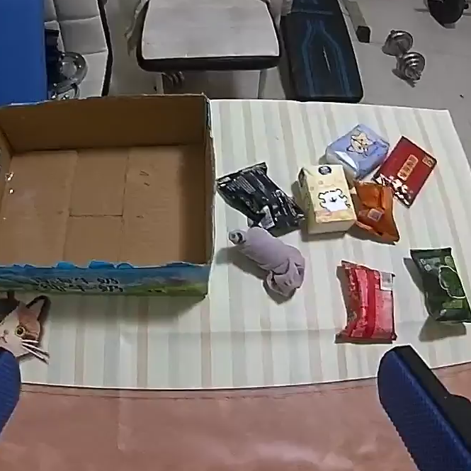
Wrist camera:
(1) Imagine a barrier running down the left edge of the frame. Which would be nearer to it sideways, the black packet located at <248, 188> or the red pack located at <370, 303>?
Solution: The black packet.
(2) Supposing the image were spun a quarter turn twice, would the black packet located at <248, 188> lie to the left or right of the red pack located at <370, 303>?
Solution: Right.
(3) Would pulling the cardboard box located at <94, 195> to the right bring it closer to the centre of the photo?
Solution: Yes.
